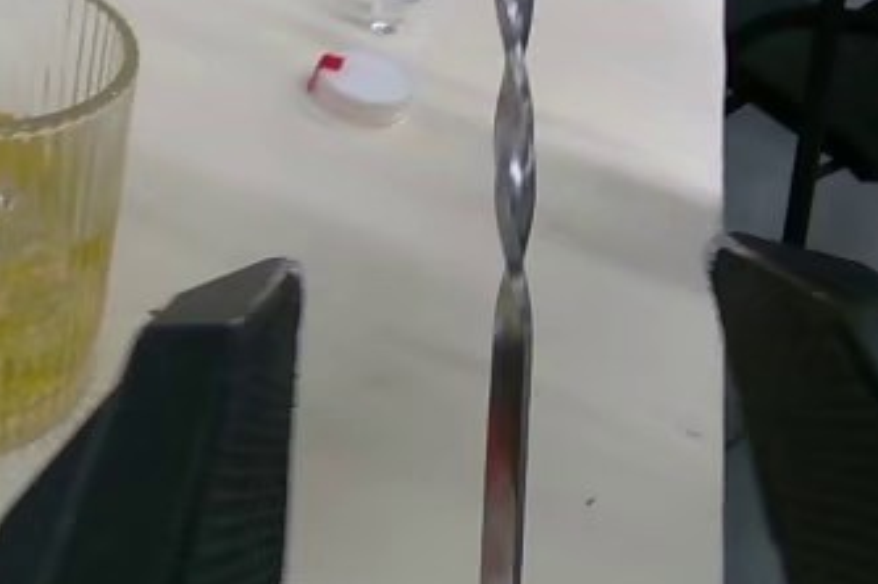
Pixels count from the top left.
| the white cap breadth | 3.9 centimetres |
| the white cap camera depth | 40.8 centimetres |
